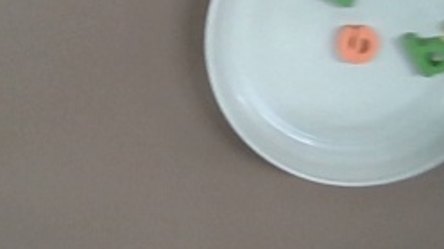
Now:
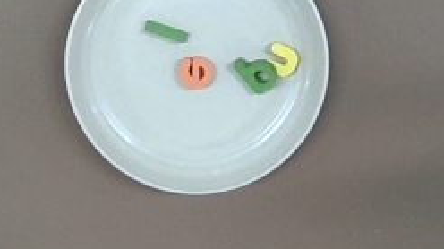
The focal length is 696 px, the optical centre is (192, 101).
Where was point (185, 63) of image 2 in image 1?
[345, 32]
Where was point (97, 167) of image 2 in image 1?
[220, 139]
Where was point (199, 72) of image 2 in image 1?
[361, 45]
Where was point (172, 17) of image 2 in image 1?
out of view
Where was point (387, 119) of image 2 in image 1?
out of view
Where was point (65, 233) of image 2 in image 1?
[173, 207]
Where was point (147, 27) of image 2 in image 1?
out of view
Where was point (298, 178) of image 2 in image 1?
out of view
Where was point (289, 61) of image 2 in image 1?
out of view
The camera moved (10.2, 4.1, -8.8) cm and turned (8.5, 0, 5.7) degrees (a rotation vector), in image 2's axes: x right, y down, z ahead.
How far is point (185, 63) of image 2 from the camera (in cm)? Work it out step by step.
Match in image 1: (345, 32)
Lens distortion: small
Without the rotation = (345, 32) rotated by (-8.5, 0, -5.7) degrees = (342, 121)
Parallax in x = 342 − 185 = 157 px
Pixels from centre = 342 − 192 = 150 px
Depth = (focal length × move right − pixels from centre × move ahead) / parallax = (696 × 10.2 − 150 × (-8.8)) / 157 = (7099.2 − (-1320)) / 157 = 8419.2 / 157 = 53.6 cm
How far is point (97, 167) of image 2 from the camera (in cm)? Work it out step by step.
Match in image 1: (220, 139)
Lens distortion: small
Without the rotation = (220, 139) rotated by (-8.5, 0, -5.7) degrees = (229, 241)
Parallax in x = 229 − 97 = 132 px
Pixels from centre = 229 − 192 = 37 px
Depth = (focal length × move right − pixels from centre × move ahead) / parallax = (696 × 10.2 − 37 × (-8.8)) / 132 = (7099.2 − (-325.6)) / 132 = 7424.8 / 132 = 56.2 cm
